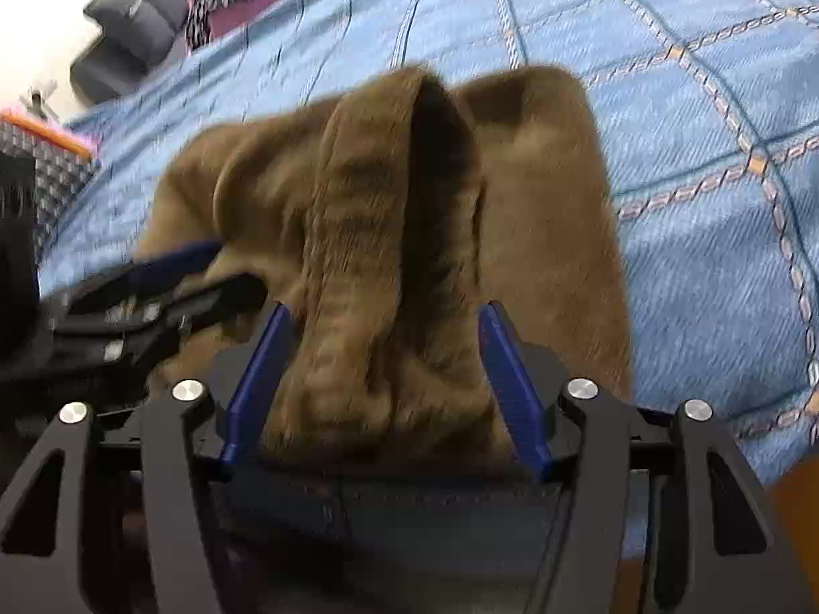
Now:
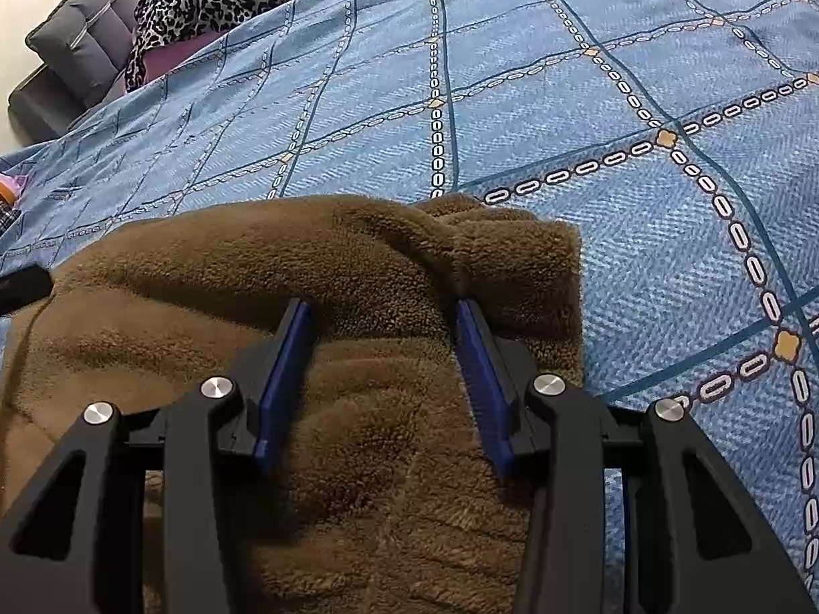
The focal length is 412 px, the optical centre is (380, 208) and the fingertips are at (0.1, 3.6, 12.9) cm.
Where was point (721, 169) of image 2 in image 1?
[712, 69]
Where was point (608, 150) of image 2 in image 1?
[635, 61]
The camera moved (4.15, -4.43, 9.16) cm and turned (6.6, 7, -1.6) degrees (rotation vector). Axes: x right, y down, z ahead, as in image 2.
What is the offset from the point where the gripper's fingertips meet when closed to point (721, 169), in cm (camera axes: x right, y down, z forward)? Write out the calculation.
Match in image 1: (712, 69)
Lens distortion: too large to triangulate
Estimated depth ~ 14.0 cm
Right of the camera ~ 15.6 cm
Down from the camera ~ -1.8 cm
From the fingertips = (right, down, depth) - fingertips = (15.6, -1.8, 14.0) - (0.1, 3.6, 12.9) = (15.5, -5.4, 1.1) cm
Is that point where the fingertips would close? no
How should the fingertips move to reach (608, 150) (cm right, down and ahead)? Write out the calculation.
Match in image 1: (635, 61)
Lens distortion: too large to triangulate
Estimated depth ~ 19.1 cm
Right of the camera ~ 12.0 cm
Down from the camera ~ -3.0 cm
From the fingertips = (right, down, depth) - fingertips = (12.0, -3.0, 19.1) - (0.1, 3.6, 12.9) = (11.9, -6.6, 6.2) cm
Is that point where the fingertips would close? no
